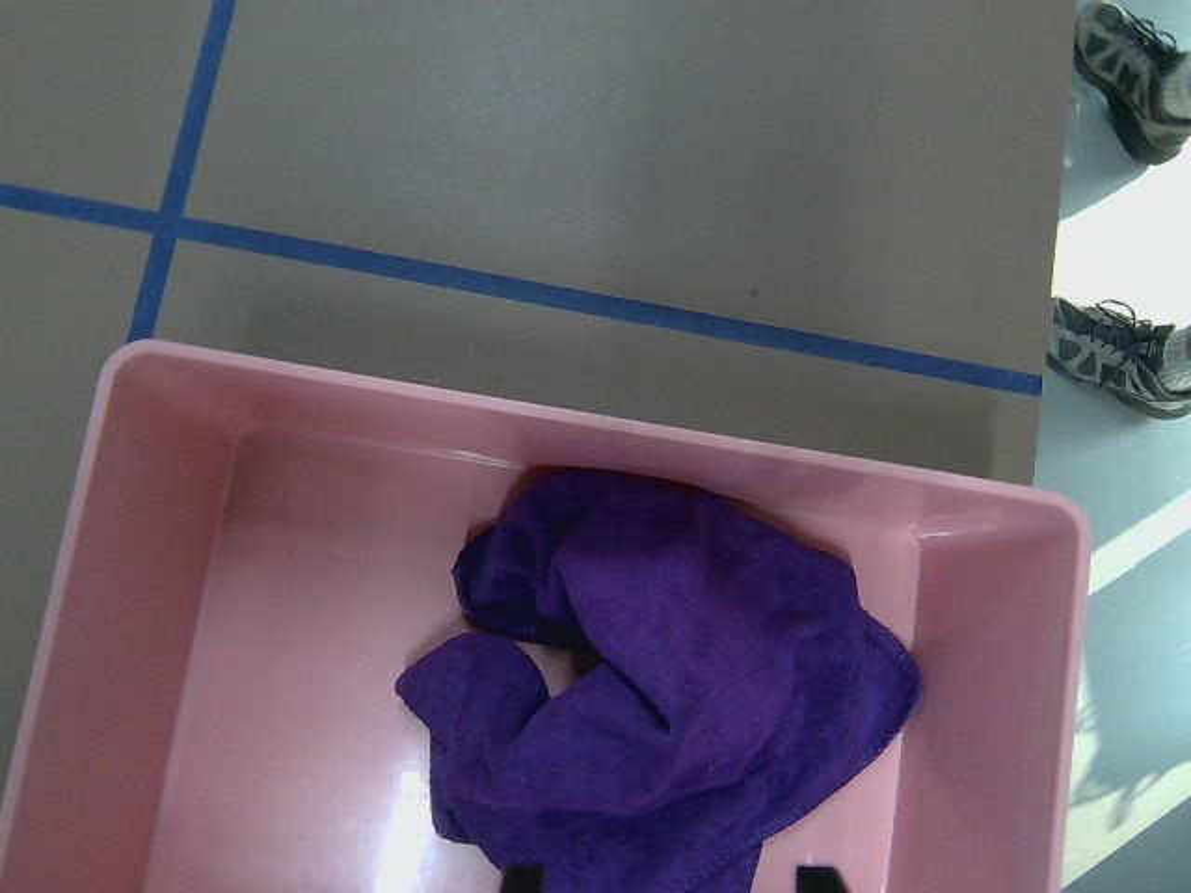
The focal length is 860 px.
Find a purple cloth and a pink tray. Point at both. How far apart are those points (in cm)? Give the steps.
Purple cloth: pixel (747, 687), depth ~ 31.0 cm
Pink tray: pixel (270, 521), depth ~ 36.0 cm
Offset in the image plane ~ 19.8 cm
Depth offset = 36.0 - 31.0 = 5.0 cm
Straight-line distance = sqrt(offset in the image plane**2 + depth offset**2) = sqrt(19.8**2 + 5.0**2) = 20.4 cm
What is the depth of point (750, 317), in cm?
39.5
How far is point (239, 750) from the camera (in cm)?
34.8
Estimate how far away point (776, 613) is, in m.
0.356
